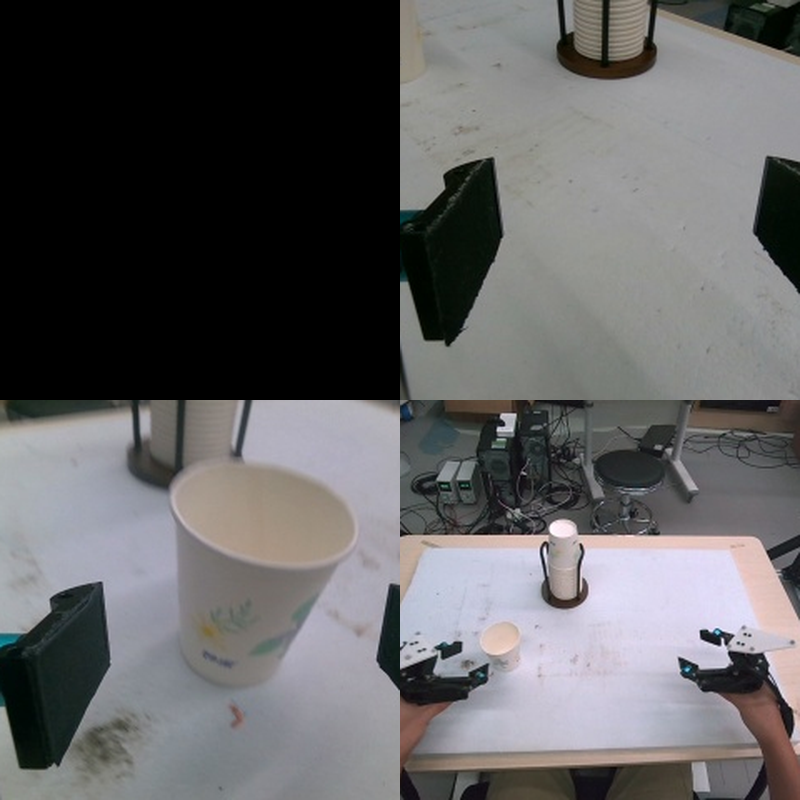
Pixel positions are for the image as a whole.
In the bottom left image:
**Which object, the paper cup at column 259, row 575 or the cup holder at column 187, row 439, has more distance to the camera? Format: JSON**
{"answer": "cup holder"}

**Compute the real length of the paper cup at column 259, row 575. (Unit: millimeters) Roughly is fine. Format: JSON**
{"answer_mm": 97}

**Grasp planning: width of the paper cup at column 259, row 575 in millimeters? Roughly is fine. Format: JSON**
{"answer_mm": 56}

